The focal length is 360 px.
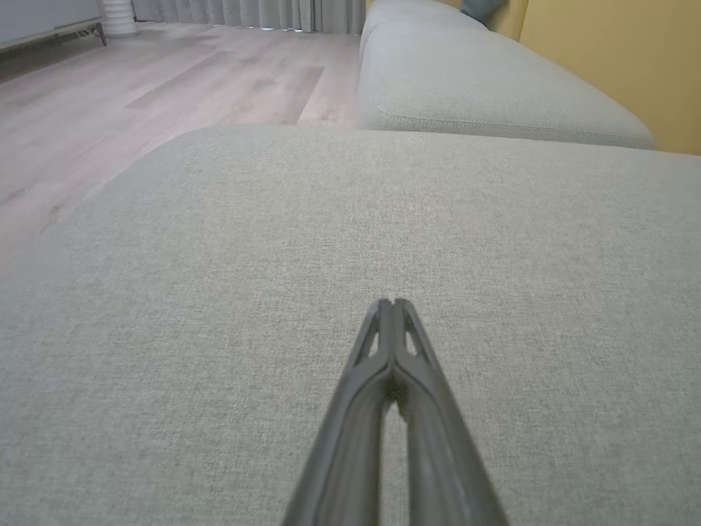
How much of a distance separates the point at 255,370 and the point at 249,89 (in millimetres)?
1917

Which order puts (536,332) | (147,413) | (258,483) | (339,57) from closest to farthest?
(258,483) < (147,413) < (536,332) < (339,57)

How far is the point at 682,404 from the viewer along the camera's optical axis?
157 mm

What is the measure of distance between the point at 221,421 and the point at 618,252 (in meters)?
0.271

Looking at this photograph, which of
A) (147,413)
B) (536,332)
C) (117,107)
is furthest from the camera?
(117,107)

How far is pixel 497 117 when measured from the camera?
591 mm

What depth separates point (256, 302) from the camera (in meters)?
0.212

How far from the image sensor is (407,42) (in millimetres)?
990

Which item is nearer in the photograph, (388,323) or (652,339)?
(388,323)

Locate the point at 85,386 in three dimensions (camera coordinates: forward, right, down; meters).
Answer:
(0.179, -0.127, 0.060)

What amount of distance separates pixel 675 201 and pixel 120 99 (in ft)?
6.484

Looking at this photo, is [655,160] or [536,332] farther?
[655,160]

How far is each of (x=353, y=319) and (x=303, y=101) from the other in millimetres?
1723

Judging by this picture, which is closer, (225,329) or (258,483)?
(258,483)

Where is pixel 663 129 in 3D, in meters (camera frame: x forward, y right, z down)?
(0.620, 0.601, -0.260)

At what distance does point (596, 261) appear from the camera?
228 millimetres

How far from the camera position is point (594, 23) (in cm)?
86.5

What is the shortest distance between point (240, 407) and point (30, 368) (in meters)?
0.114

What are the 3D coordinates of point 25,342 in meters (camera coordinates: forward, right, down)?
(0.202, -0.174, 0.043)

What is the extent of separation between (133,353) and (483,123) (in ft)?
1.938

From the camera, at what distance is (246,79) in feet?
6.414

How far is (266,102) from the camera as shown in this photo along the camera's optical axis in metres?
1.673

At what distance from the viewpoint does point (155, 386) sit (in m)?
0.177
